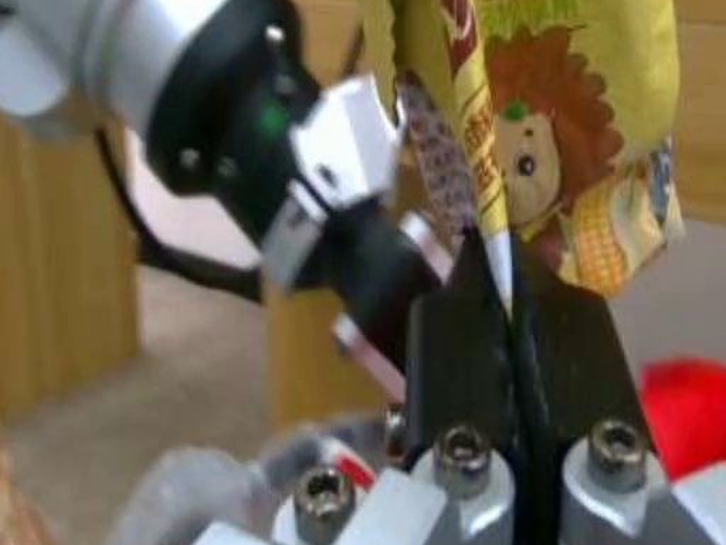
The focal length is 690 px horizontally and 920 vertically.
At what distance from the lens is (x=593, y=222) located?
0.151 m

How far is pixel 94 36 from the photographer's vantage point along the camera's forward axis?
0.699 ft

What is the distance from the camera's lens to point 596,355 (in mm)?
110

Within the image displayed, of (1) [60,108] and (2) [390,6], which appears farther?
(1) [60,108]

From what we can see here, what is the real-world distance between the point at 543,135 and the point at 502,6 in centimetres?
2.3

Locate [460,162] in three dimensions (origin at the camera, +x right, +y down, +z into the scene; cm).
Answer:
(1.9, -1.6, 13.0)

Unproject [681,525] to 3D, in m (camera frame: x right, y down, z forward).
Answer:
(0.036, 0.022, 0.075)

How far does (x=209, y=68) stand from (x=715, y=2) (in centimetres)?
25.1

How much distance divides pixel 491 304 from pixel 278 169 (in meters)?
0.102

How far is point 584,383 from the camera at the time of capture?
0.105 metres

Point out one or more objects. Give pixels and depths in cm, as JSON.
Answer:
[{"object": "yellow wrapper", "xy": [516, 23], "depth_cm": 13.5}]

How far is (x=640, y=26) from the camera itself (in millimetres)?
131

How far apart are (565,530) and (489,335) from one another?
0.030 meters

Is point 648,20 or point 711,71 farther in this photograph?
point 711,71

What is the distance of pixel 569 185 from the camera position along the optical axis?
149 millimetres

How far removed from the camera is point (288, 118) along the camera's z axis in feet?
0.686

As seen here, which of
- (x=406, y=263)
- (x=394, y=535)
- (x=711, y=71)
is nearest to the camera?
(x=394, y=535)

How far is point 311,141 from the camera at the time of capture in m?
0.206
